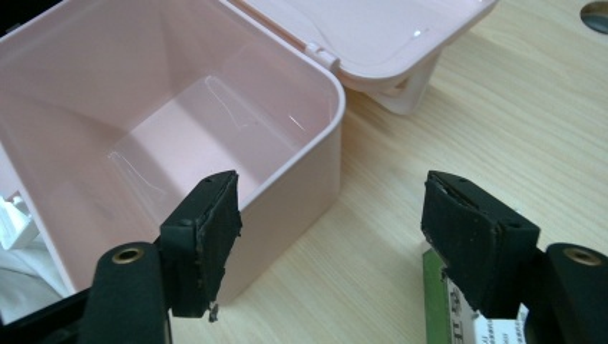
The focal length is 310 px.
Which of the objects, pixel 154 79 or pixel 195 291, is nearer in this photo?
pixel 195 291

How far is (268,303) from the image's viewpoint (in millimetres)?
242

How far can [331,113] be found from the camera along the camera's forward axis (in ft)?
0.599

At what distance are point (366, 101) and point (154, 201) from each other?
22.4 centimetres

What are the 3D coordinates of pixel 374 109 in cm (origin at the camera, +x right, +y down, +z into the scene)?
(7.0, -6.1, 30.1)

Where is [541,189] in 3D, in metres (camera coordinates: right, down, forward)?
(0.194, 0.014, 0.251)

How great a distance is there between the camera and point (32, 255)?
0.306 metres

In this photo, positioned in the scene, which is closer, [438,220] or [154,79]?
[438,220]

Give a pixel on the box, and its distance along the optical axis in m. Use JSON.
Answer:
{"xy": [301, 172], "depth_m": 0.162}

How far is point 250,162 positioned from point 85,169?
0.562ft

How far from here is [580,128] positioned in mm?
269

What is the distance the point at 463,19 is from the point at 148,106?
0.968 ft

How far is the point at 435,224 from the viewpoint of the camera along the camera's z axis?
0.304 ft

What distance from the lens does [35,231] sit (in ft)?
0.576

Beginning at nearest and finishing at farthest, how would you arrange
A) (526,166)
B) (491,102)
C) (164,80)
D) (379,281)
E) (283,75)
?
(283,75)
(379,281)
(526,166)
(491,102)
(164,80)

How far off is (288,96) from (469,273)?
176 millimetres

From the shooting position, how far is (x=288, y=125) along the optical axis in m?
0.281

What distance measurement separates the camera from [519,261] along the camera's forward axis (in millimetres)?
68
